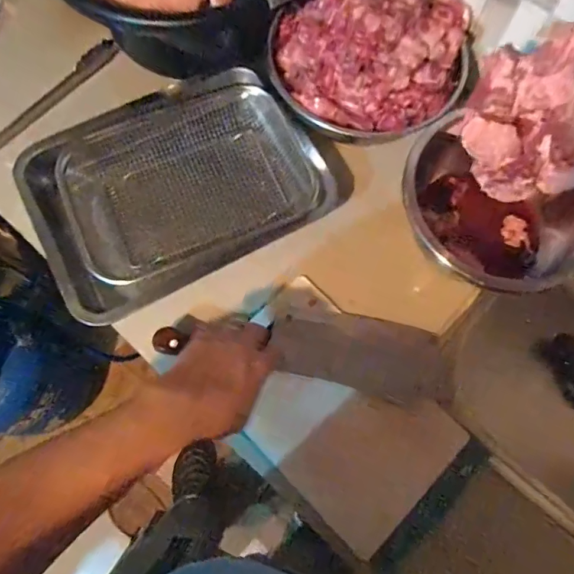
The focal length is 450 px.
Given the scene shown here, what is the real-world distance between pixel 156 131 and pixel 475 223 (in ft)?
1.485

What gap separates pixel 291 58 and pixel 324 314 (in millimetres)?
317

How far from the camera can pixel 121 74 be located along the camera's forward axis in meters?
0.686

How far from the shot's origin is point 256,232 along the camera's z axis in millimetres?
554

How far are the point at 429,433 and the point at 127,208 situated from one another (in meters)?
0.480

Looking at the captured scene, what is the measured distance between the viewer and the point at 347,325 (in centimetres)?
56.1

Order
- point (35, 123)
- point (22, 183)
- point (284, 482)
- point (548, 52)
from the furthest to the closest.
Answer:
point (35, 123)
point (22, 183)
point (284, 482)
point (548, 52)

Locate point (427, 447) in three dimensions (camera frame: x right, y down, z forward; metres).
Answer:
(0.163, 0.187, 0.511)

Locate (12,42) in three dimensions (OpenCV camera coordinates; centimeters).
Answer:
(-47.0, -41.8, 77.5)

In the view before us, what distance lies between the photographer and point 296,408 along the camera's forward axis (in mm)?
552

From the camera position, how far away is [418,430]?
0.520 meters

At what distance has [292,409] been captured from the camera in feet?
1.810

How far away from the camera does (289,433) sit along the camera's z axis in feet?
1.770

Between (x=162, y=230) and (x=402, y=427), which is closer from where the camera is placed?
(x=402, y=427)

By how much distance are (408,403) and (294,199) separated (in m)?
0.306

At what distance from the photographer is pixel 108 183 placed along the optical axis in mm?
598

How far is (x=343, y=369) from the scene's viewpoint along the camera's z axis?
0.554 meters

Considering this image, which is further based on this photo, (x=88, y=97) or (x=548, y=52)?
(x=88, y=97)

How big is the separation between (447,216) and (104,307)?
44.6cm

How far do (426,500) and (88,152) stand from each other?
0.593 m

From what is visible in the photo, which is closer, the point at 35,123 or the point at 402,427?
the point at 402,427

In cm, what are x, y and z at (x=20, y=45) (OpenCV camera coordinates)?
(-46.5, -42.0, 79.0)

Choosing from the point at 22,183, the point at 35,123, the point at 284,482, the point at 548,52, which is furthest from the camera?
the point at 35,123
